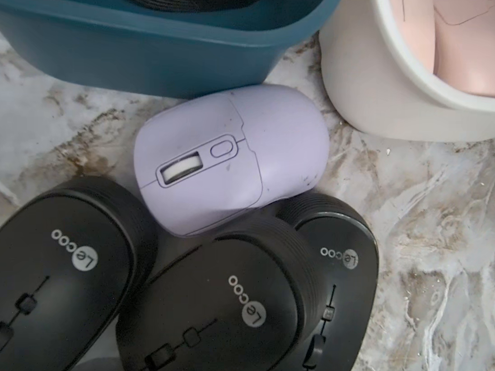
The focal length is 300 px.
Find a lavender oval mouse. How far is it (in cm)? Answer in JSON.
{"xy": [232, 150], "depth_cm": 13.4}
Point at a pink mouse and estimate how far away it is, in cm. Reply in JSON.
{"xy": [479, 47], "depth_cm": 17.6}
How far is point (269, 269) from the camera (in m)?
0.118
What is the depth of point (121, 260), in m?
0.126
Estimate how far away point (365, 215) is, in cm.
18.8
